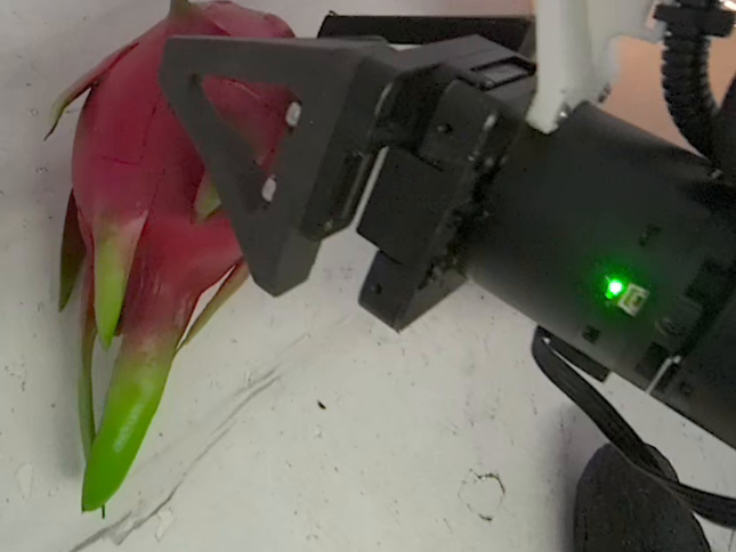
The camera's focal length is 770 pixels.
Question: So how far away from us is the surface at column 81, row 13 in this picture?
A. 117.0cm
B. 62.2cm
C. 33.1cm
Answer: C. 33.1cm

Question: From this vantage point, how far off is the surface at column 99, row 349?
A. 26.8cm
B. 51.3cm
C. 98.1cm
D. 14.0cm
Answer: A. 26.8cm

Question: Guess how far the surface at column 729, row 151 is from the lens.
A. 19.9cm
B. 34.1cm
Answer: A. 19.9cm

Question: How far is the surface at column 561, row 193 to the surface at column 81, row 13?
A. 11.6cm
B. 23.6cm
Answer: B. 23.6cm

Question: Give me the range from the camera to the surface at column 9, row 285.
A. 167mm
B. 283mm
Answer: B. 283mm

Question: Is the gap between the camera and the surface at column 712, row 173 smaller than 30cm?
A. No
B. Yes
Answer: B. Yes

